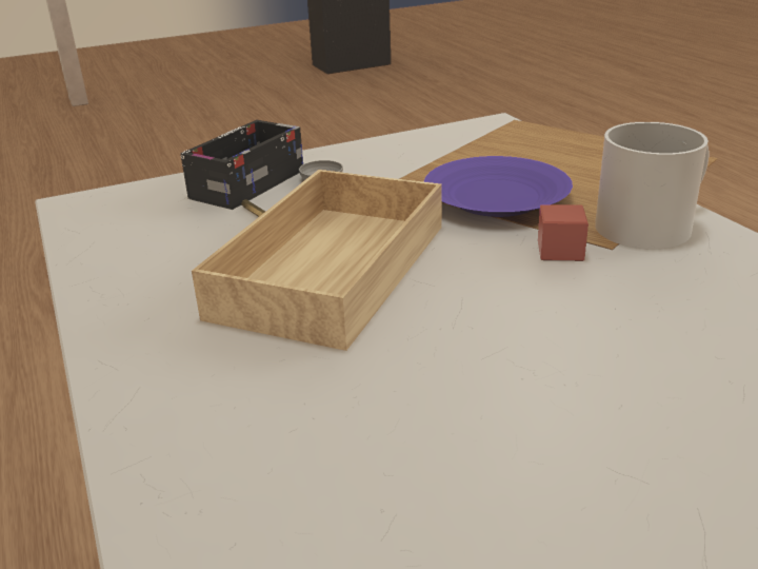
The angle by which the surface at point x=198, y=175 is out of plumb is 0 deg.
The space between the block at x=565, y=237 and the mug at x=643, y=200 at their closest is 1.0 inches.
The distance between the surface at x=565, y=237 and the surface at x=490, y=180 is 7.7 inches.
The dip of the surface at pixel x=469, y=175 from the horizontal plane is 27 deg.
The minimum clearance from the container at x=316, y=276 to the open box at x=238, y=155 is 3.5 inches.
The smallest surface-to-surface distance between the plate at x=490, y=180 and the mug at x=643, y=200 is 1.3 inches.
